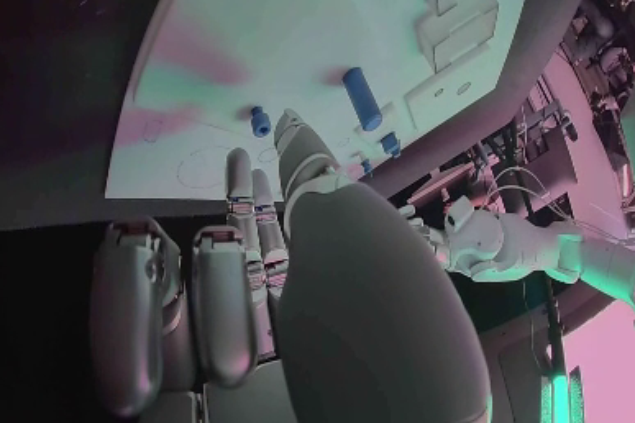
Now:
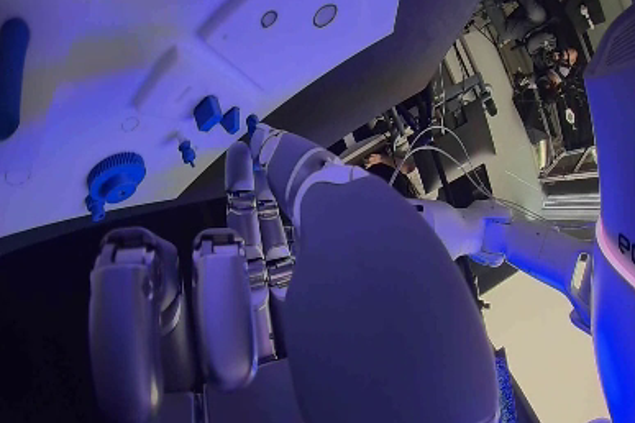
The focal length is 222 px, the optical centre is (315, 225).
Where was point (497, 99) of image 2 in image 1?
[577, 123]
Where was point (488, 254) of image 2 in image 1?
[564, 271]
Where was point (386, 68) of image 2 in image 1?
[485, 111]
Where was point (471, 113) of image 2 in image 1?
[552, 141]
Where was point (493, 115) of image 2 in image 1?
[573, 141]
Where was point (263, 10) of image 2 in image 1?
[438, 87]
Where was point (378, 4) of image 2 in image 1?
[489, 75]
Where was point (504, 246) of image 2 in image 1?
[579, 263]
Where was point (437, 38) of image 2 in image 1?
[522, 85]
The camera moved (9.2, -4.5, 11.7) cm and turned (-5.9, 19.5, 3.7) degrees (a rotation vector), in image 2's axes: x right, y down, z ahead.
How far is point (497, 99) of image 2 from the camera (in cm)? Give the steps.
In image 1: (577, 123)
Lens distortion: too large to triangulate
Estimated depth ~ 201.4 cm
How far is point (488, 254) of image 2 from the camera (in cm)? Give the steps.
In image 1: (564, 271)
Lens distortion: too large to triangulate
Estimated depth ~ 39.3 cm
